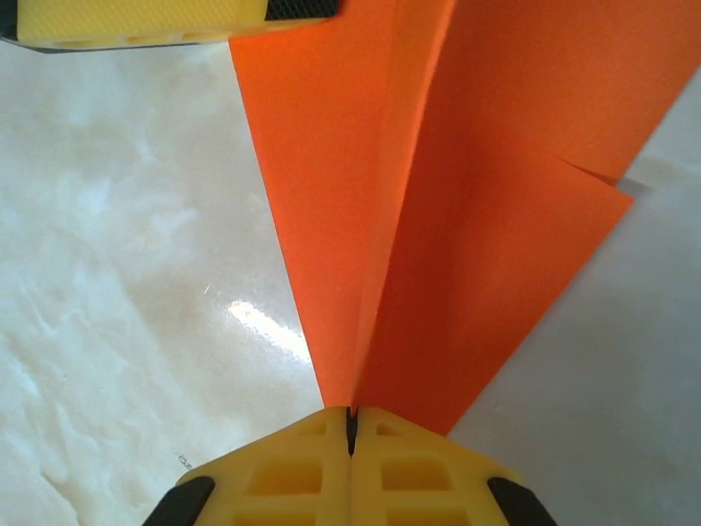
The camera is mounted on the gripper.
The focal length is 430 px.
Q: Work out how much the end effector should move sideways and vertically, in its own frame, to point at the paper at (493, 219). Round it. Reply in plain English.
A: It's 3 centimetres right and 4 centimetres up in the gripper's frame.
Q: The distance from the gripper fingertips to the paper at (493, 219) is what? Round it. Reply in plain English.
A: The gap is 5 centimetres.
